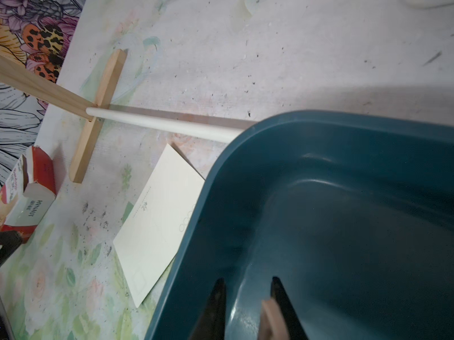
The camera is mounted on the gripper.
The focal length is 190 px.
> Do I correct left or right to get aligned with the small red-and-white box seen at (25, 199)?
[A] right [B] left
[B]
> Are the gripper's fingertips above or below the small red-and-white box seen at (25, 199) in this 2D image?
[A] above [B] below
[B]
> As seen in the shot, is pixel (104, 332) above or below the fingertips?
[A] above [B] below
[B]
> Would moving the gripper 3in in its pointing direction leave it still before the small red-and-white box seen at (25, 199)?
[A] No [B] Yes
[B]
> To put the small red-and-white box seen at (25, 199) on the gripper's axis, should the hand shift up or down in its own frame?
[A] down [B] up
[A]
